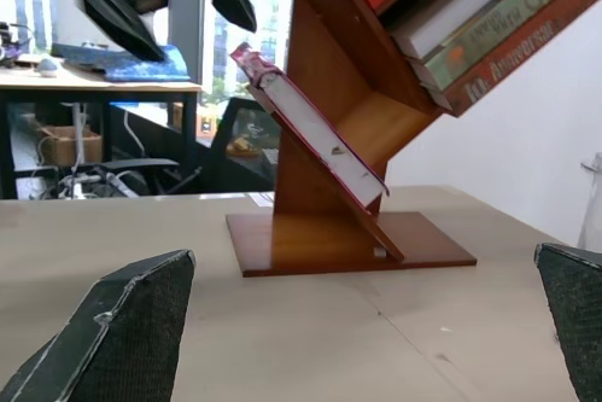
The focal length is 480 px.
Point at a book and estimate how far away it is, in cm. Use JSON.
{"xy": [308, 120], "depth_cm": 46.9}
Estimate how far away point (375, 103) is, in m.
0.64
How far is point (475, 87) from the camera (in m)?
0.48
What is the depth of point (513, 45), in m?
0.48
